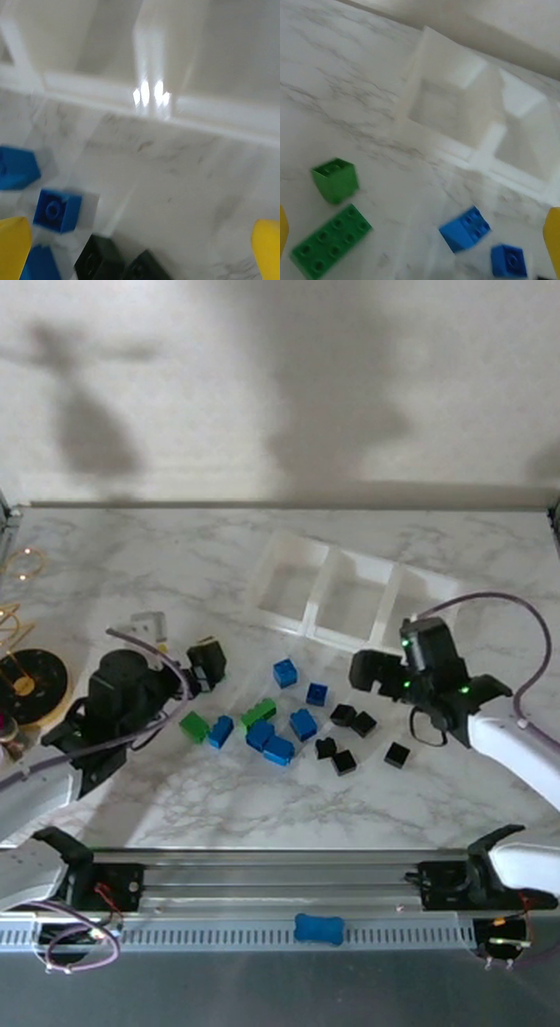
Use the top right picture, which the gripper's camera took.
Grasp planning: width of the small green brick @ [335, 178] in cm? Tell me briefly.
=> 4.0 centimetres
Grasp planning: width of the blue brick @ [465, 228] in cm? Tell me briefly.
=> 3.1 centimetres
Grasp planning: width of the green plate @ [330, 241] in cm? Tell me briefly.
=> 2.9 centimetres
The containers @ [486, 127] or the green plate @ [330, 241]: which one is nearer the camera? Tell me briefly.
=> I'd say the green plate.
How far does the camera sit from the small green brick @ [335, 178] in cm? Tell me briefly.
=> 23.5 centimetres or so.
